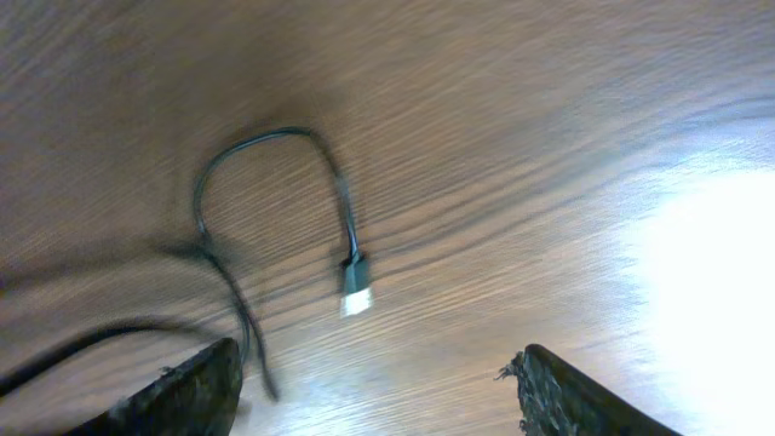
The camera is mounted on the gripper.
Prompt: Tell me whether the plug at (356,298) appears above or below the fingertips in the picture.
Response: above

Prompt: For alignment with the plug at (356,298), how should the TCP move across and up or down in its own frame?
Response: 0.015 metres to the left, then 0.054 metres down

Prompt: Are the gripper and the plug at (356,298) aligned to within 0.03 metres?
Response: no

